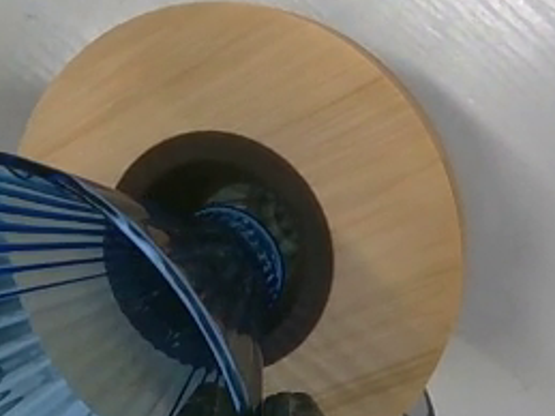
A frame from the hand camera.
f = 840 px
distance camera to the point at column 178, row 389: 19.6cm.
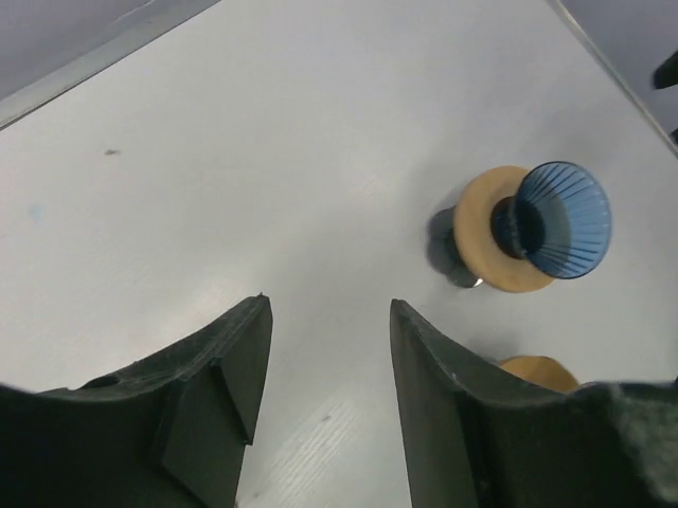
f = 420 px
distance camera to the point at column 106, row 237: 37.5cm.
